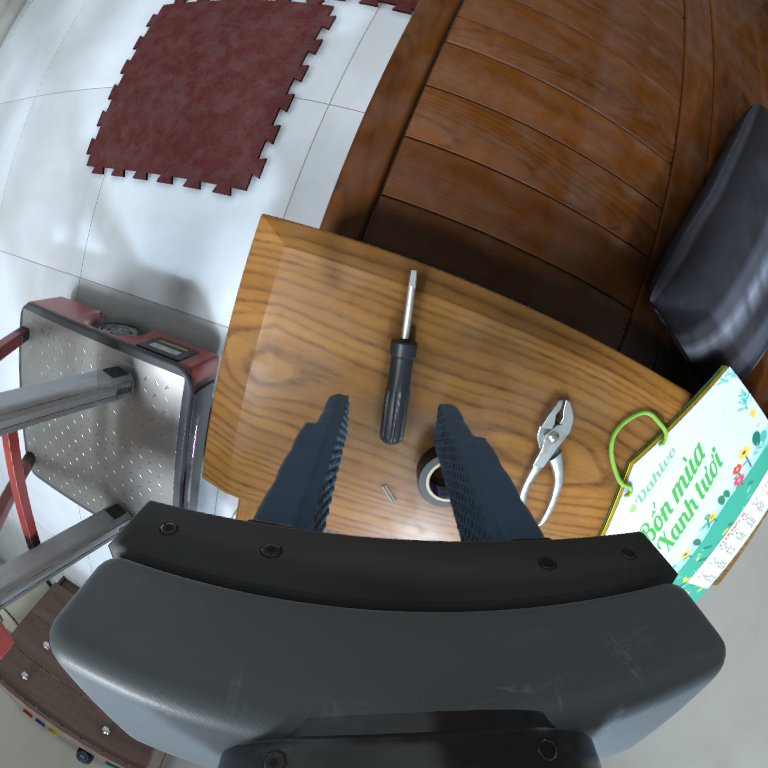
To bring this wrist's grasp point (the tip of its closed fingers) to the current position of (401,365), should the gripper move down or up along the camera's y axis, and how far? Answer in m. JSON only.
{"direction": "up", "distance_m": 0.033}

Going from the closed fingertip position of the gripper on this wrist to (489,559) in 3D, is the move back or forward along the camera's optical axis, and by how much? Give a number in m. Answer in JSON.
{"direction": "back", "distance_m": 0.138}

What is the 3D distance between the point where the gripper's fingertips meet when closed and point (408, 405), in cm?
7.3

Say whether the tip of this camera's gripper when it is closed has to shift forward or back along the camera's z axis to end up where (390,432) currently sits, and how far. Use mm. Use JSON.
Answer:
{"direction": "forward", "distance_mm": 58}

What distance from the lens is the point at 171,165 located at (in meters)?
0.68

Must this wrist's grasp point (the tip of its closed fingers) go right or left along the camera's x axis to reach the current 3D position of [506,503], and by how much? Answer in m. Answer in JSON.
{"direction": "right", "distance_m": 0.035}

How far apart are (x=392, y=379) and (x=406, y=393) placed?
0.01 m

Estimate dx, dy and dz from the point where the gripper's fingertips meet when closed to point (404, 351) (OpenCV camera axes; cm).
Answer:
(0.9, -4.2, 4.0)

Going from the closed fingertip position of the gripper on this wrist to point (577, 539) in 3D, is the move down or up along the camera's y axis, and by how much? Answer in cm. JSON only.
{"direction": "down", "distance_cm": 1.8}

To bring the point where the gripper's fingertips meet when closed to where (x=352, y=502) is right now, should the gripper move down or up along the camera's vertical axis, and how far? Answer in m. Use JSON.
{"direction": "down", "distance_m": 0.082}

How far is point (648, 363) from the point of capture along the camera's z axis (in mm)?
409

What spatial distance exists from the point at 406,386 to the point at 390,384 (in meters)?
0.01

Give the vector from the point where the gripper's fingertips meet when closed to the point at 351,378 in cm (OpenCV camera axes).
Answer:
(-2.9, -2.4, 6.6)

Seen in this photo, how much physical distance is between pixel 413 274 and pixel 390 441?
0.398ft

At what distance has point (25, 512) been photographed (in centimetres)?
45.2

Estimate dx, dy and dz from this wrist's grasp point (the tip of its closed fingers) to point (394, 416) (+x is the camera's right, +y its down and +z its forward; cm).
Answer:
(0.3, 0.4, 5.5)

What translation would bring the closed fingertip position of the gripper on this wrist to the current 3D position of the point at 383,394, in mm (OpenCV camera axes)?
(-5, -12, 69)

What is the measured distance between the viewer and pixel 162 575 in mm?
53

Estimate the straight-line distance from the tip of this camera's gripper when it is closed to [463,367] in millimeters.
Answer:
89

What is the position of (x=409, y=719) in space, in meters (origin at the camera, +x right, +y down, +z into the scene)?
(0.003, 0.041, 0.031)
